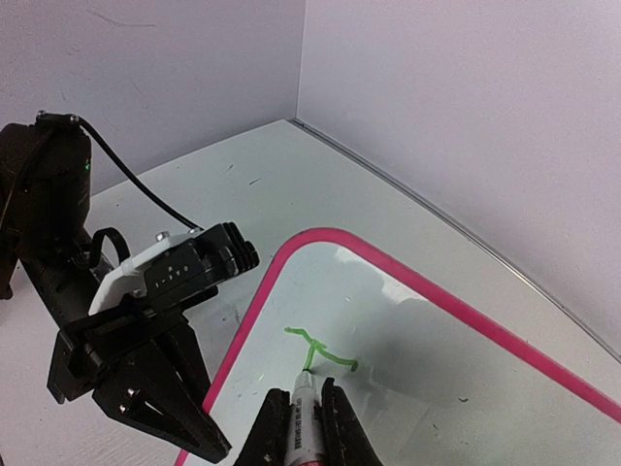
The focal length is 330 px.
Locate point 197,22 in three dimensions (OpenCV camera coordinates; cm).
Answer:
(-17.9, -35.9, 47.1)

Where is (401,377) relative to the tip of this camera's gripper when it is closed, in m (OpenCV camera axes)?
(0.035, 0.003, 0.022)

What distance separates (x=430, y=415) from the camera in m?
0.111

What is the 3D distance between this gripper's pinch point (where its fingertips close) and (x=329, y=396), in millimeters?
11

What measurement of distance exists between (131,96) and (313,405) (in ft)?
1.836

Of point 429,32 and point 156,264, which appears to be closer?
point 156,264

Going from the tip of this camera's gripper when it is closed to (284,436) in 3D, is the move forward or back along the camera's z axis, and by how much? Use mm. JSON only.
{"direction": "back", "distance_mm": 20}

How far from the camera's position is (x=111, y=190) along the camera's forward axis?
51.7 cm

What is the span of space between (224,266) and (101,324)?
7.9 cm

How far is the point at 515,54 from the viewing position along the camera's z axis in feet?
1.150

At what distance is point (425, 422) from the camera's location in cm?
11.2

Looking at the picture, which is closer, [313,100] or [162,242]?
[162,242]

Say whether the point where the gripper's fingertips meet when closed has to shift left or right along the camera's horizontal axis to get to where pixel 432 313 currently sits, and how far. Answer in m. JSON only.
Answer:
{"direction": "right", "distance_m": 0.043}

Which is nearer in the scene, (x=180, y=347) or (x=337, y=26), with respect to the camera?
(x=180, y=347)

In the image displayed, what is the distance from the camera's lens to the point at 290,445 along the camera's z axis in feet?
0.219

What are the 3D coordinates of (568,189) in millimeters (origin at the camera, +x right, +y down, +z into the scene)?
(380, -64, 372)

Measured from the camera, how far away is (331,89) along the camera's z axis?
652 mm

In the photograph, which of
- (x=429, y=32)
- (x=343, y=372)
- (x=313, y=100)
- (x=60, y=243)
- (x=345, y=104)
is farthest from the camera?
(x=313, y=100)

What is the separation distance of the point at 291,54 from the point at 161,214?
17.37 inches

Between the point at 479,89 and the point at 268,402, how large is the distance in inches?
19.91

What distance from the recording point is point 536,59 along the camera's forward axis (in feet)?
1.086

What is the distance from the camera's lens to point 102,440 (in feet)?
0.825

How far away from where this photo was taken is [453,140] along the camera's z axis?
1.624ft

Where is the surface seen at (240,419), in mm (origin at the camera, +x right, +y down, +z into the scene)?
(-32, 95, 151)

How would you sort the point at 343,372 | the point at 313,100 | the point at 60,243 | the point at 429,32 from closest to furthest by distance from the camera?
1. the point at 343,372
2. the point at 60,243
3. the point at 429,32
4. the point at 313,100

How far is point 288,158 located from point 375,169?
174 mm

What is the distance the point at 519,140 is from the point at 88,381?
0.550 metres
